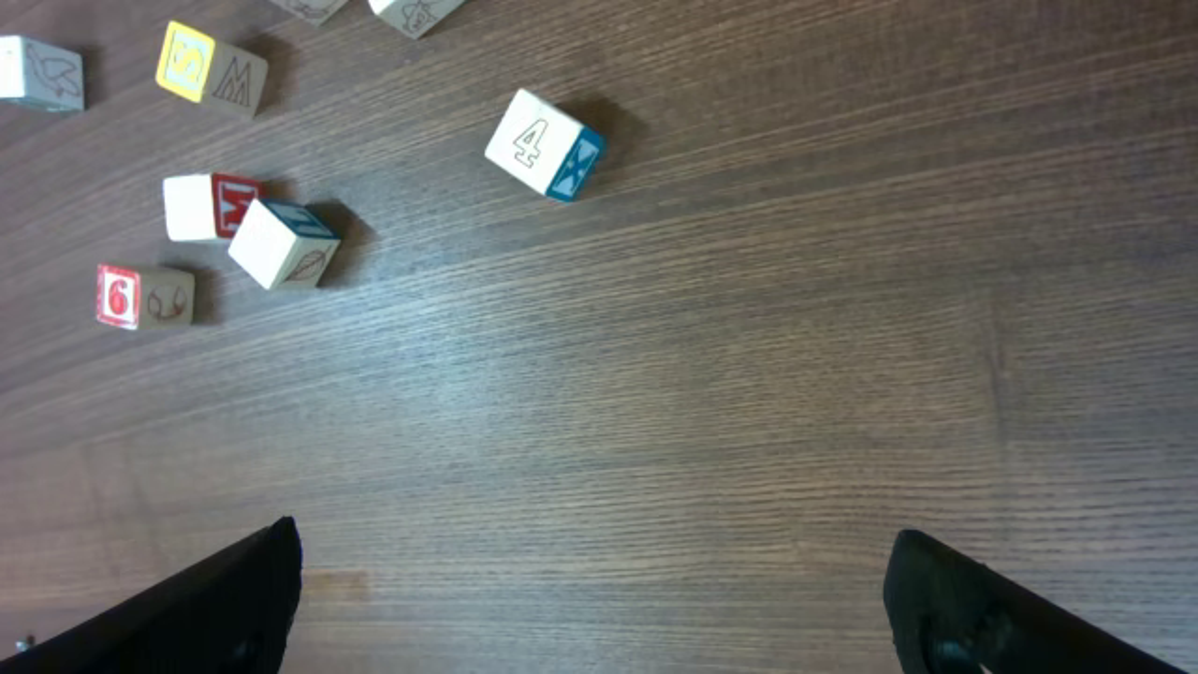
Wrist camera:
Q: Suppose the cube at pixel (40,66) is centered in the frame; which way should the camera turn to center the block at pixel (547,148) instead, left or right?
A: right
Q: If a crop mistakenly cut the cube at pixel (40,66) out of the photo, which half was kept, right or left?
A: right
